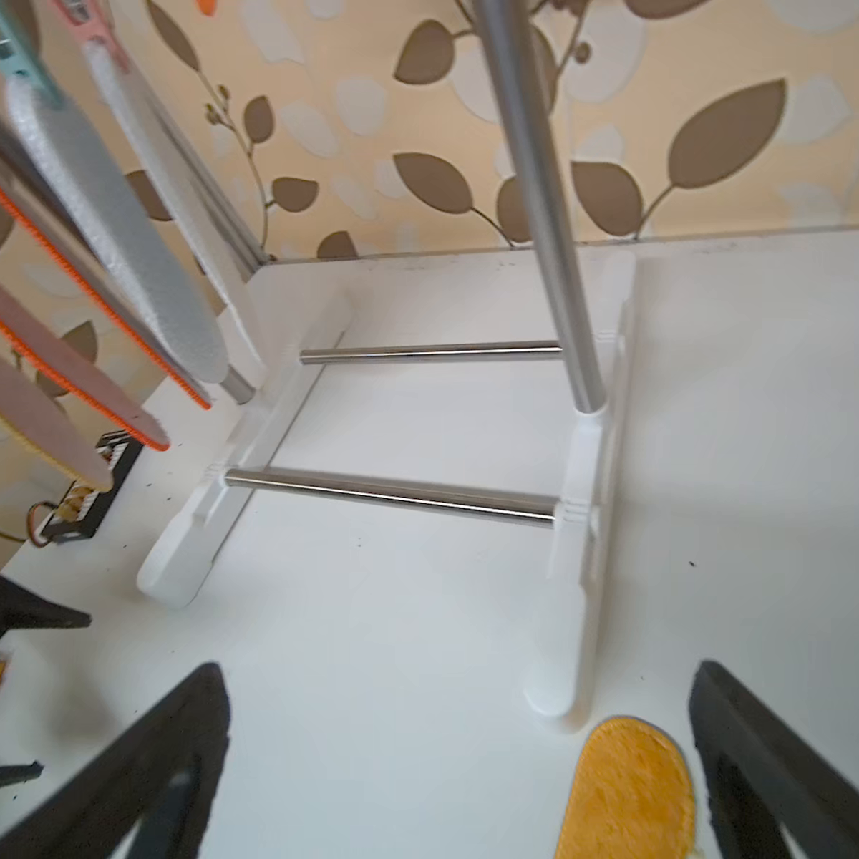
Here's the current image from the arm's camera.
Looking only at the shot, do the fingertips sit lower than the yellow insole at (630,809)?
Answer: no
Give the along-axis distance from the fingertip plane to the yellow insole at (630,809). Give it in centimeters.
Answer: 8.1 centimeters
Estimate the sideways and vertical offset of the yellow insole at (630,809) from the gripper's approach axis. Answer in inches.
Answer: right by 3.6 inches, down by 7.8 inches
